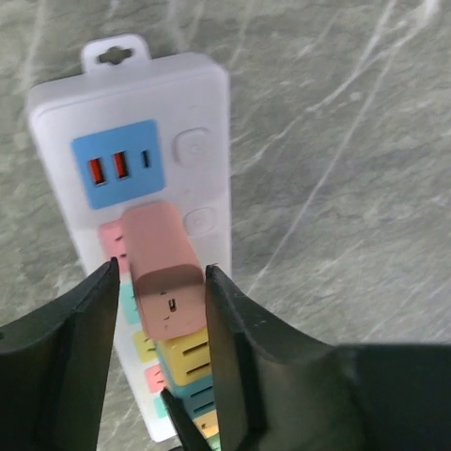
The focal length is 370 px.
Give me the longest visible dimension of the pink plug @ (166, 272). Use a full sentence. The length of the pink plug @ (166, 272) is about 0.057 meters.
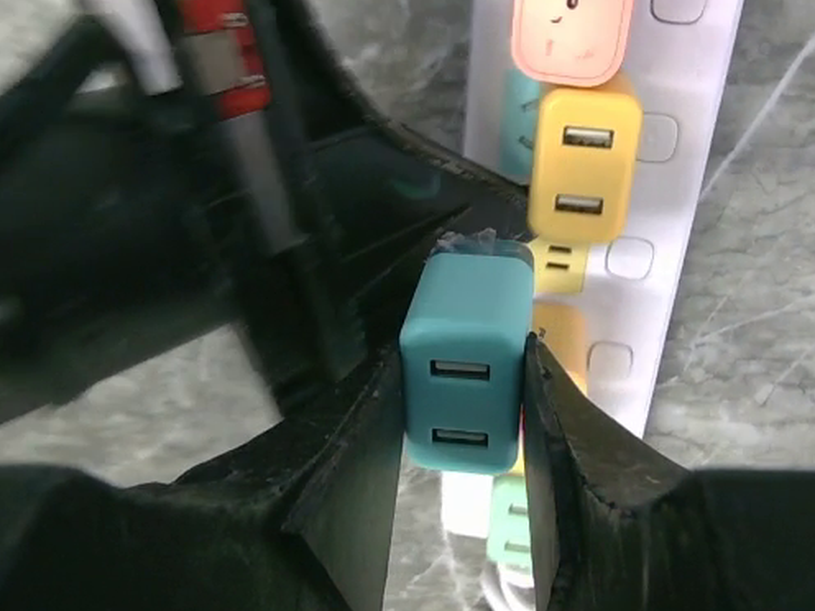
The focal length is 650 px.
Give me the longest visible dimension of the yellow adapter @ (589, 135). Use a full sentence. The length of the yellow adapter @ (589, 135) is about 0.040 meters.
